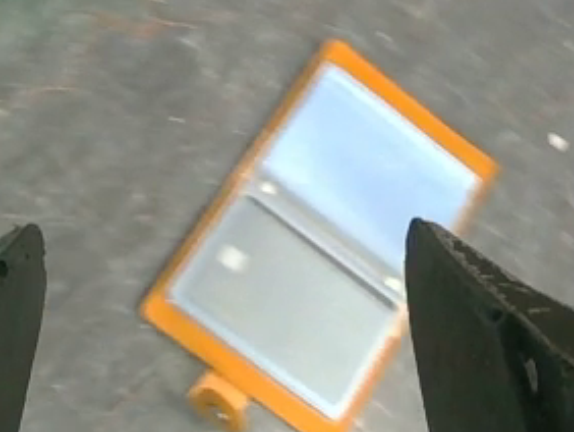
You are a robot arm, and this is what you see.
1. Estimate, in the real 3D scene, the distance from point (393, 310) to point (548, 80). Use centimeters. Return JSON.
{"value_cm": 15.5}
2. From where this photo was taken, how far away is point (456, 412)? Use centimeters. Return JSON.
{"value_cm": 12.1}
3. camera distance: point (393, 310) less than point (469, 404)? Return JSON.
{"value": false}
4. Give the depth of point (520, 214) relative to the camera. Use centimeters. Return JSON.
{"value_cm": 40.6}
